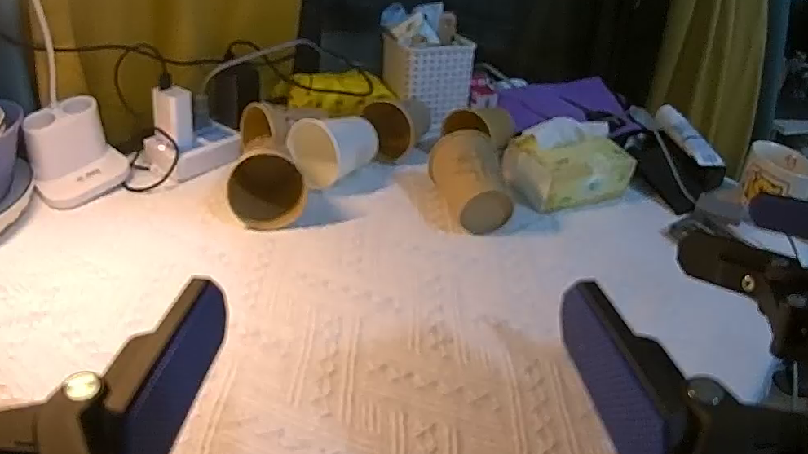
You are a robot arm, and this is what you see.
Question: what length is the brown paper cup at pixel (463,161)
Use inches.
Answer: around 4.0 inches

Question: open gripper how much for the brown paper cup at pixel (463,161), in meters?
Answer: around 0.057 meters

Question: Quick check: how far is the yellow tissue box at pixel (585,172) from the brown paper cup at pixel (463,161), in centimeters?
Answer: around 13.4 centimeters

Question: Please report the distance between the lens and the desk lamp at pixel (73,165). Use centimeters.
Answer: around 44.0 centimeters

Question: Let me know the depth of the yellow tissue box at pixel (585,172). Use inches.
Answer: around 18.8 inches

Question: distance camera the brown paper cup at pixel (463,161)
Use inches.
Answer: around 17.7 inches

